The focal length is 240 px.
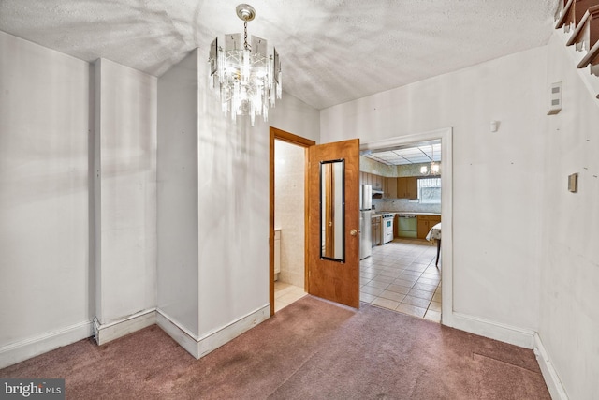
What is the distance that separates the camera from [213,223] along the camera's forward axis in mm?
2234

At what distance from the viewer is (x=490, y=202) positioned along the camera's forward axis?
236 centimetres

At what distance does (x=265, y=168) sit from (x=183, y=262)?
4.22ft

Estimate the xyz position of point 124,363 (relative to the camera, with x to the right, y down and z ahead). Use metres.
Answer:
(-1.45, 1.36, 2.00)

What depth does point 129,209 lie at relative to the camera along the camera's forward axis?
2.49 meters

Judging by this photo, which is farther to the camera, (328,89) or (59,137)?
(328,89)

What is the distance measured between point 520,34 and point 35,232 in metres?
4.40

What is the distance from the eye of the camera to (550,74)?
2.04 m

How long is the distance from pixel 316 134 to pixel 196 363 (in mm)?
3036

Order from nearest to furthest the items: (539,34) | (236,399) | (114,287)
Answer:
1. (236,399)
2. (539,34)
3. (114,287)

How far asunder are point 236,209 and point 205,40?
1.50 m

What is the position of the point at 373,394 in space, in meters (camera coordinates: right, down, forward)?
(0.52, 1.36, 1.68)

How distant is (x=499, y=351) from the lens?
7.01 ft

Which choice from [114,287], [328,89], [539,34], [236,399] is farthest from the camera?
[328,89]

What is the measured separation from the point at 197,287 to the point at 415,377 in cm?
190

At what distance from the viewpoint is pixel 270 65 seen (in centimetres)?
155

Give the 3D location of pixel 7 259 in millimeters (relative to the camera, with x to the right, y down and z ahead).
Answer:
(-2389, 482, 1964)

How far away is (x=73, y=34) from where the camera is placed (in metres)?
1.93

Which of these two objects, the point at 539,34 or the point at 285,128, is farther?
the point at 285,128

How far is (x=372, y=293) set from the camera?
353 centimetres

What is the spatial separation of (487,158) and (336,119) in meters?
1.87

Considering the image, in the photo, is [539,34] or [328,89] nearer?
[539,34]

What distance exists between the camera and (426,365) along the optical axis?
1970 mm
